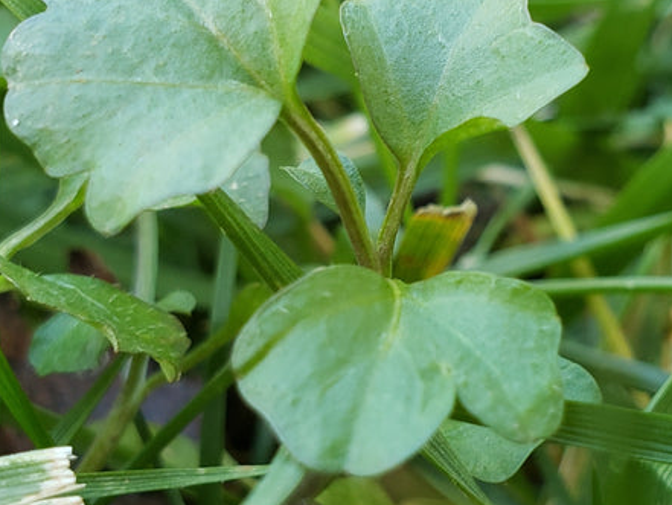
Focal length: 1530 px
Work out how long the green stem near 334,180 is. (Unit: centimeters) Use a full sentence. Answer: Lengthwise, the green stem near 334,180 comes in at around 1.1 cm.
How far away does the green stem near 334,180 sit from the point where this was shot? (Unit: centimeters) Use a full sentence. Answer: The distance from the camera to the green stem near 334,180 is 8.5 cm.
Compute the norm of the vector from the curled leaf near 453,61 to the green stem near 334,180. (Unit: centimeters) Use a full sentence. Answer: As the crow flies, the curled leaf near 453,61 to the green stem near 334,180 is 0.9 cm.
